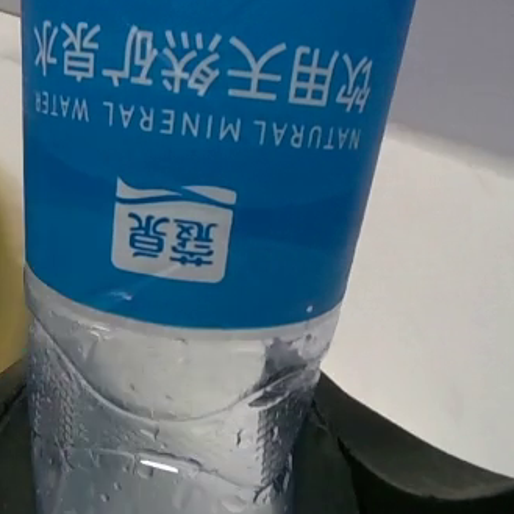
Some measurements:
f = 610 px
How far apart are the jaw tips and the bottle at column 216, row 39? Use millimetres.
approx 88 mm

